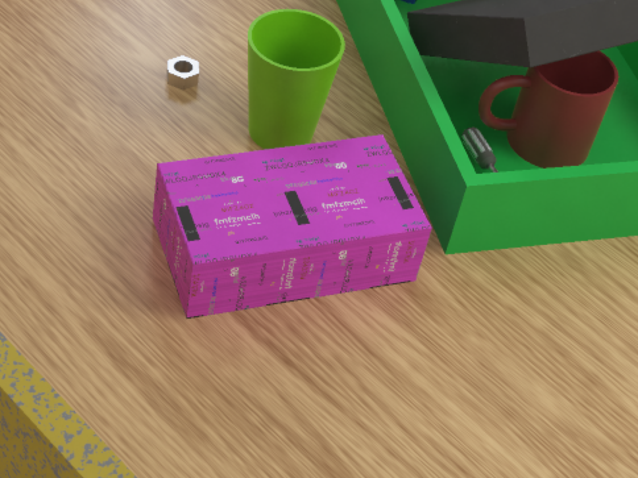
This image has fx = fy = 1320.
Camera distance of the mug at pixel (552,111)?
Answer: 105.5 centimetres
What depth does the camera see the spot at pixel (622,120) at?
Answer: 115.6 centimetres
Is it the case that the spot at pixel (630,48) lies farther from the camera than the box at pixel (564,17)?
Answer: Yes
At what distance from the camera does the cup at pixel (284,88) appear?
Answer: 100.6 centimetres
